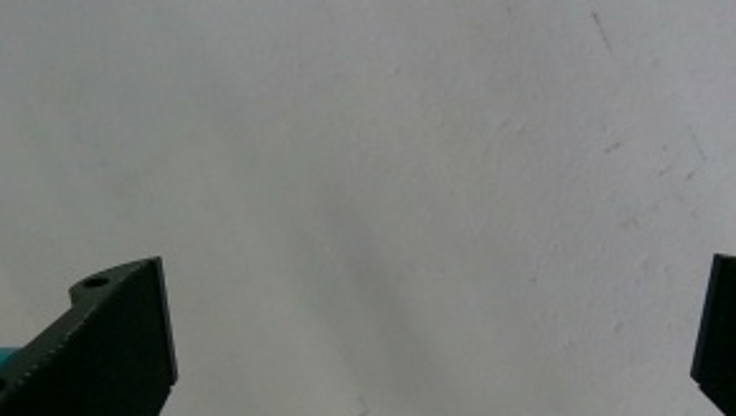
How far does the camera sit from the spot at [318, 110]? -> 188 millimeters
What depth would a depth sensor at the camera report for the spot at [417, 310]? -> 191 millimeters
camera to the spot at [381, 282] distance pls -> 190 millimeters
Give the depth of the spot at [29, 247] relative to the camera. -> 186 millimeters
Checking: how far is the spot at [158, 11] from my camera right now? -> 186 millimeters
How far does the spot at [381, 282] sit from the spot at [29, 247]? -> 120 millimeters
